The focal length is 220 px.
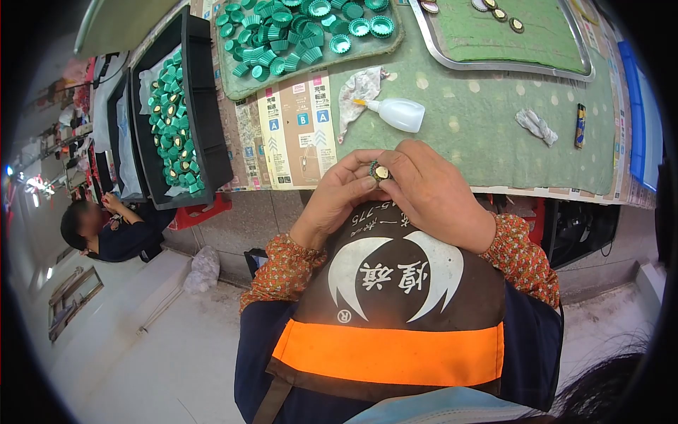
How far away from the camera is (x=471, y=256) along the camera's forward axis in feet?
0.697

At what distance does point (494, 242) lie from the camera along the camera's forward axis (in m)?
0.206

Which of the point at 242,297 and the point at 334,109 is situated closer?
the point at 334,109

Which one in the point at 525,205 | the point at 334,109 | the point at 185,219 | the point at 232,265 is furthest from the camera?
the point at 232,265

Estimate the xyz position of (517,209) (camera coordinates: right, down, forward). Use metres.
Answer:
(0.976, -0.018, 0.914)

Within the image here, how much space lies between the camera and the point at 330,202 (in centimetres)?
28.6

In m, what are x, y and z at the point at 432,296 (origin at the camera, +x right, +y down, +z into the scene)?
(0.094, 0.087, 0.199)

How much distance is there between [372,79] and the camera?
271 millimetres

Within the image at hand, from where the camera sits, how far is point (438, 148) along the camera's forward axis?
11.58 inches

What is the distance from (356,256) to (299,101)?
0.259 metres

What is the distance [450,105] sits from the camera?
262mm

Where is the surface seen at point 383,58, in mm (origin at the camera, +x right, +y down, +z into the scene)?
(62, -228, 259)

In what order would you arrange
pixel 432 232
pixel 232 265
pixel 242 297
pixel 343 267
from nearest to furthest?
pixel 432 232 < pixel 343 267 < pixel 242 297 < pixel 232 265

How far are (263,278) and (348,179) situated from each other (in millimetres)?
226

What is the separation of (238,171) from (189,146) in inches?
5.06

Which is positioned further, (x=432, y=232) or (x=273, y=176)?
(x=273, y=176)

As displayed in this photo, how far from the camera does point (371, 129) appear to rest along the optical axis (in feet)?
1.030

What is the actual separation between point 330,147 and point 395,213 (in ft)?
0.492

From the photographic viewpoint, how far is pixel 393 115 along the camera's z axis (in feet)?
0.893

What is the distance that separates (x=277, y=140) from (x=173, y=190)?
15.33 inches

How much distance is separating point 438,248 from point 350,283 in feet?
0.347

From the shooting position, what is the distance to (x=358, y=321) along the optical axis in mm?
206

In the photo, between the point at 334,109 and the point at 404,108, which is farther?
the point at 334,109
